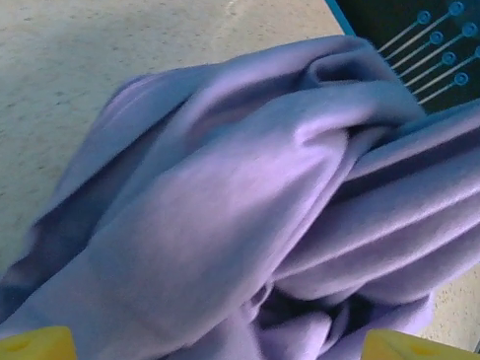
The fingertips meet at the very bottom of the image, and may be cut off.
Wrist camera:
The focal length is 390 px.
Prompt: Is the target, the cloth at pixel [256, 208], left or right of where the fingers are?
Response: right

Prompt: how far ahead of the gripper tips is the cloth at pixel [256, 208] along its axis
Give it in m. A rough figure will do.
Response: 0.03

